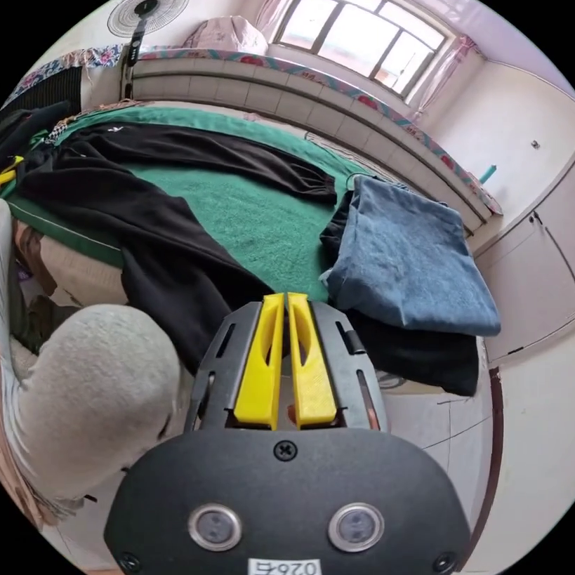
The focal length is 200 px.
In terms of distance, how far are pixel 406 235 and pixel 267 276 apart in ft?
1.100

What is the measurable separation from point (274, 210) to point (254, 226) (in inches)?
3.18

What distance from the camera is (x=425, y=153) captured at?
1.273 metres

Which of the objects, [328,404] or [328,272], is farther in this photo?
[328,272]

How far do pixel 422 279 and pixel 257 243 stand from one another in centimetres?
33.6

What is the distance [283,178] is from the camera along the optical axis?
0.529 metres

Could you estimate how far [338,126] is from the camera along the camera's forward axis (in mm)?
1270

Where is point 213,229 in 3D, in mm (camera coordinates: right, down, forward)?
(-141, -110, 355)

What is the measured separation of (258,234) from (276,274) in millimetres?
97

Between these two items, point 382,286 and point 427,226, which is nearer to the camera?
point 382,286

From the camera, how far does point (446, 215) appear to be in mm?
426

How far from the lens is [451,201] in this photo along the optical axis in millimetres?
1580

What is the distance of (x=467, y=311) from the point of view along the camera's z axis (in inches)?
11.61

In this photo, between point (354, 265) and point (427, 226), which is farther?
point (427, 226)

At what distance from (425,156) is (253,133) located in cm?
160.1

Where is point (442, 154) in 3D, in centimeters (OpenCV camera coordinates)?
(138.4, -123.3, 122.2)

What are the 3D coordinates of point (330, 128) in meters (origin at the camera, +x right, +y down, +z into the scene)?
(0.334, -1.287, 1.294)

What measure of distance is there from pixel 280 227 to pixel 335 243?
124 millimetres

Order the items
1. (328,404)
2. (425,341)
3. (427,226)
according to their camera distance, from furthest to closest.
(427,226)
(425,341)
(328,404)

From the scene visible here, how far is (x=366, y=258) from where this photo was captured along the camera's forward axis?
316 millimetres

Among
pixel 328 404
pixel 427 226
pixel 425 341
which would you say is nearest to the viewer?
pixel 328 404

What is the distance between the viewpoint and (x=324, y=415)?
5.6 cm

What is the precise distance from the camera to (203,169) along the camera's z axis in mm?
446
